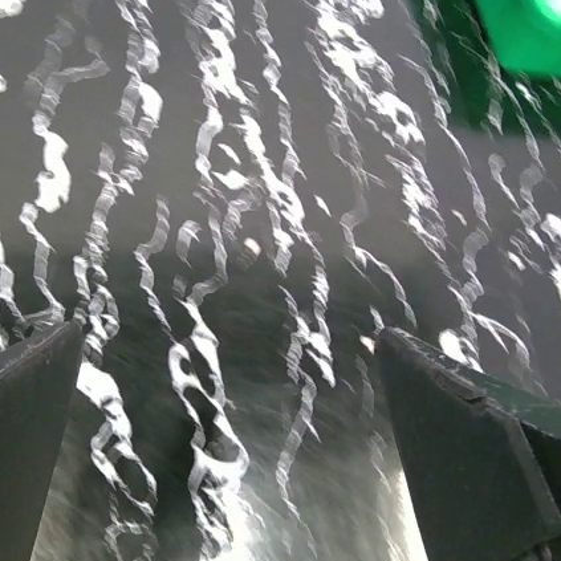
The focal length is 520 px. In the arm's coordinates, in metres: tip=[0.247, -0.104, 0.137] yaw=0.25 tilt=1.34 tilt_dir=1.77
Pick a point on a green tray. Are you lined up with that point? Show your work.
Green tray: at (539, 41)
Spot straight below the gripper: (177, 428)
Error right in the picture ≈ 0.262 m
Error up in the picture ≈ 0.301 m
Picture right, in the arm's axes = (cos(yaw), sin(yaw)) = (cos(0.25), sin(0.25)) = (0.969, 0.247)
Picture up, in the arm's axes = (-sin(yaw), cos(yaw)) = (-0.247, 0.969)
Move = error right * picture right + error up * picture up = 0.262 * (0.969, 0.247) + 0.301 * (-0.247, 0.969) = (0.180, 0.356) m
Goal = tip + move = (0.247, -0.104) + (0.180, 0.356) = (0.427, 0.252) m
Length of the move = sqrt(0.180^2 + 0.356^2) = 0.399 m
Lined up (within 0.02 m)? 0.399 >= 0.02, so no
